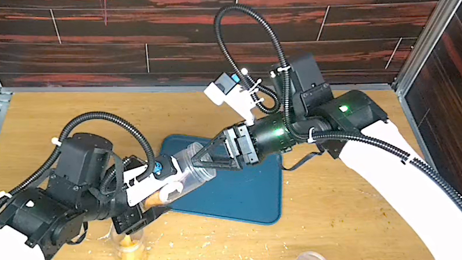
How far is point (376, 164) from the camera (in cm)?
50.2
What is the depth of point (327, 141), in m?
0.542
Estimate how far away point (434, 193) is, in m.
0.471
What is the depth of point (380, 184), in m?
0.512
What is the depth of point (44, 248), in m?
0.501
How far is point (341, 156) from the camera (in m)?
0.544
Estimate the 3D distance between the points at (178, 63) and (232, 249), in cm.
51.1
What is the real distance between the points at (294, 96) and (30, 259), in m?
0.403
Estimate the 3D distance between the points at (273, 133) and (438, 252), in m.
0.251
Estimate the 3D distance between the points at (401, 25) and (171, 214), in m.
0.757
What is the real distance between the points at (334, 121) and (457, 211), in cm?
16.0
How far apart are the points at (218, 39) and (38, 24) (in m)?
0.626
